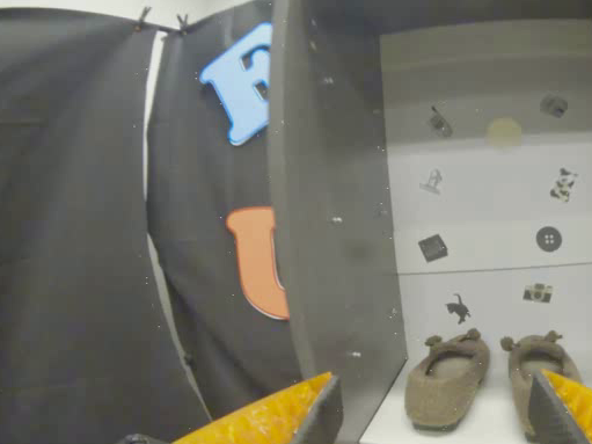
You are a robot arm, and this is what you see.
z offset pixel (261,82) from the shelf @ (479,434): 58.6 cm
camera depth of pixel (190,56): 102.6 cm
pixel (126,170) distance from lens: 98.5 cm
estimated depth of pixel (575,48): 40.1 cm
